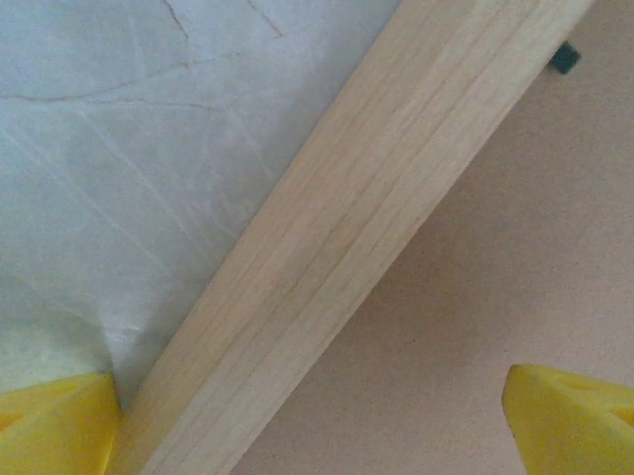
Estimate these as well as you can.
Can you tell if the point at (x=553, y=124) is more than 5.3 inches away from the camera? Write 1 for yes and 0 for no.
0
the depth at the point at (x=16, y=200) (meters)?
Maybe 0.070 meters.
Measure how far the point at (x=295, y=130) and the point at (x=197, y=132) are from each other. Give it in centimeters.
The distance is about 2.0 centimeters.
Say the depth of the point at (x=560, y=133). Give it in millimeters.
It's about 102 millimeters away.
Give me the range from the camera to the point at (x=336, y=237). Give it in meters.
Close to 0.063 meters.
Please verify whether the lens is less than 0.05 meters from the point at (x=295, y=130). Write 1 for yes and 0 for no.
0
